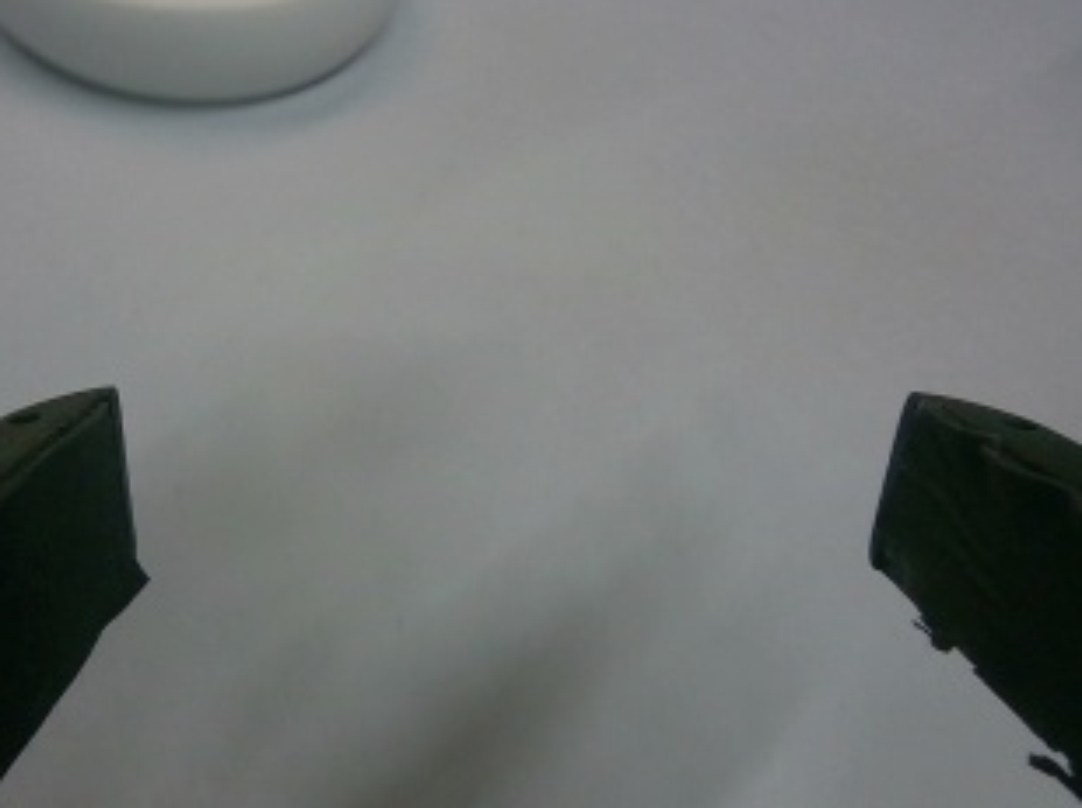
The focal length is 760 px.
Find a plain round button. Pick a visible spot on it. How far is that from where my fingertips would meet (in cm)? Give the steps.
Where the fingertips would meet: at (495, 439), depth: about 11.4 cm
Plain round button: at (176, 33), depth: about 17.9 cm
Forward = object depth - fingertip depth = 17.9 - 11.4 = 6.5 cm
Right of the fingertips: about -7.0 cm
Down from the fingertips: about -9.2 cm
Distance = sqrt(forward^2 + right^2 + down^2) = sqrt(6.5^2 + (-7.0)^2 + (-9.2)^2) = 13.3 cm
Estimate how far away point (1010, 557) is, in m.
0.071
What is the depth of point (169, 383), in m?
0.156
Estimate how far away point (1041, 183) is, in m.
0.235
